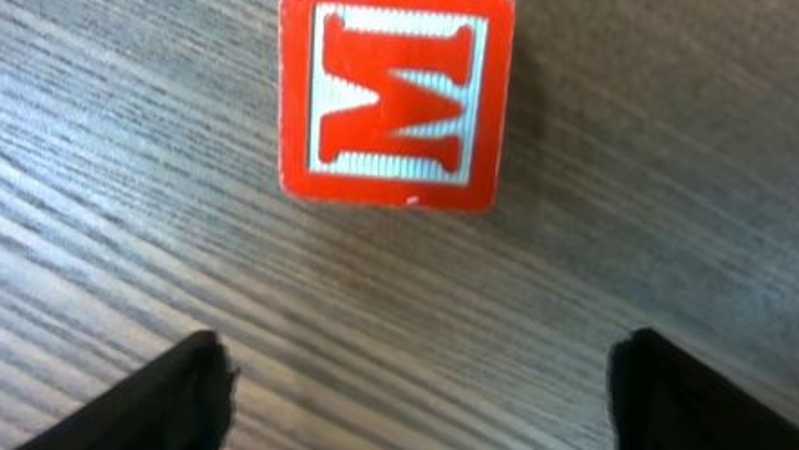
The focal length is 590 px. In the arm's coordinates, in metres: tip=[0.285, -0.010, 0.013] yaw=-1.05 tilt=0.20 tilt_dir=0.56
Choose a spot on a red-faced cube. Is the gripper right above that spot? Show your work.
Red-faced cube: pixel (394, 44)
Spot straight below the gripper: (427, 287)
Error right in the picture ≈ -0.004 m
Error up in the picture ≈ 0.052 m
Picture right, in the arm's axes = (cos(yaw), sin(yaw)) = (cos(-1.05), sin(-1.05)) = (0.498, -0.867)
Picture up, in the arm's axes = (-sin(yaw), cos(yaw)) = (0.867, 0.498)
Move = error right × picture right + error up × picture up = -0.004 × (0.498, -0.867) + 0.052 × (0.867, 0.498) = (0.043, 0.029) m
Target = tip + move = (0.285, -0.010) + (0.043, 0.029) = (0.328, 0.019) m
Distance to move = √(0.043² + 0.029²) = 0.052 m
Lined up (within 0.02 m)? 0.052 ≥ 0.02, so no
